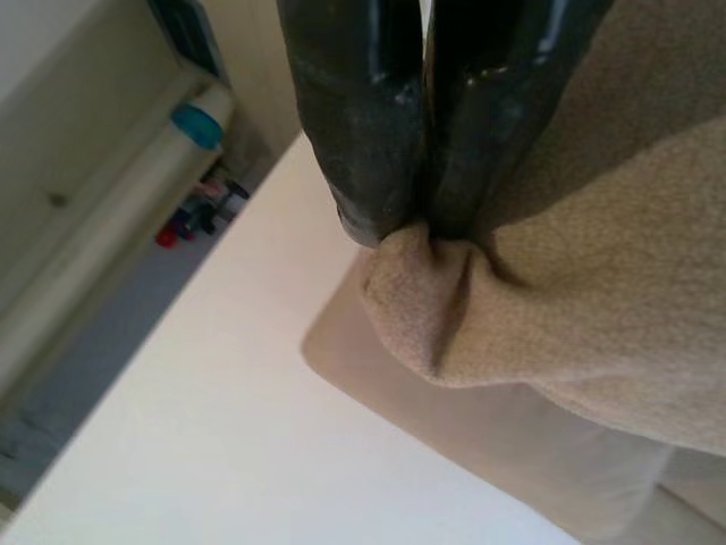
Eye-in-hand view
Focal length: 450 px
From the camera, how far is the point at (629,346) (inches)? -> approximately 2.7 inches
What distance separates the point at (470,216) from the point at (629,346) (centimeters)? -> approximately 3.1 centimeters
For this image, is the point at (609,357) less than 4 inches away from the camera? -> yes
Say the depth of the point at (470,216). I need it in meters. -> approximately 0.075 meters
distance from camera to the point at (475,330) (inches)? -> approximately 3.2 inches
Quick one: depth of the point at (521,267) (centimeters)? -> approximately 7.9 centimeters
